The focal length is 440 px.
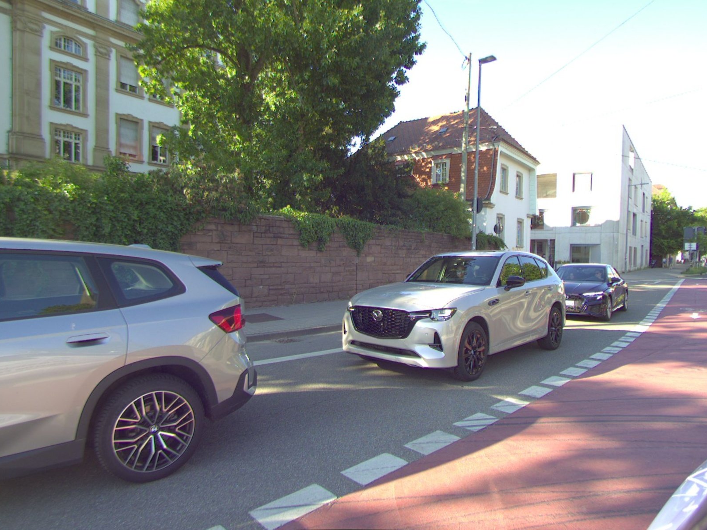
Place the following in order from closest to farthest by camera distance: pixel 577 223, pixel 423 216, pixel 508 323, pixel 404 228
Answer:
pixel 508 323
pixel 404 228
pixel 423 216
pixel 577 223

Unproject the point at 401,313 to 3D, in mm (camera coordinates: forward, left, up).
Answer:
(5827, -638, -624)

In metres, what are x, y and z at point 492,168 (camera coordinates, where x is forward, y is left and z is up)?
(25.69, -8.13, 5.43)

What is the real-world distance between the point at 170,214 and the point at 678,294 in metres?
19.5

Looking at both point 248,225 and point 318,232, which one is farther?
point 318,232

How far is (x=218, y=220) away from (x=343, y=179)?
753 centimetres

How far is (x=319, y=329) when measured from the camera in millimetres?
9464

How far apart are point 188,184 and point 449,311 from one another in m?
7.99

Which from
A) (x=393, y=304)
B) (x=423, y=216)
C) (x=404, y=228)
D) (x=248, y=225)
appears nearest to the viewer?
(x=393, y=304)

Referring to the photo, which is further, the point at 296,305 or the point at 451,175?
the point at 451,175

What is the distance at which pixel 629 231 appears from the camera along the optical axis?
142ft

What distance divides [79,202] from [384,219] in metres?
12.0

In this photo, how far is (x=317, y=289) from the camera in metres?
13.2

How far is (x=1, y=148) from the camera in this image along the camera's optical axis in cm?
2482

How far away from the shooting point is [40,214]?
27.1 ft

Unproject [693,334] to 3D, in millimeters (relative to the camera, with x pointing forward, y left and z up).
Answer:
(8912, -6858, -1346)

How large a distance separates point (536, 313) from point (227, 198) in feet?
24.4

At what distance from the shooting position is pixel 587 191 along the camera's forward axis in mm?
42897

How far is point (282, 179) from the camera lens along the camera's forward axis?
50.8ft

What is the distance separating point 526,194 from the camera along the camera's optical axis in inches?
1220

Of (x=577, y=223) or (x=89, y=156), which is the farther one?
(x=577, y=223)

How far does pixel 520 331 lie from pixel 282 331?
4.54 meters

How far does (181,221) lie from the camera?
9.95 m
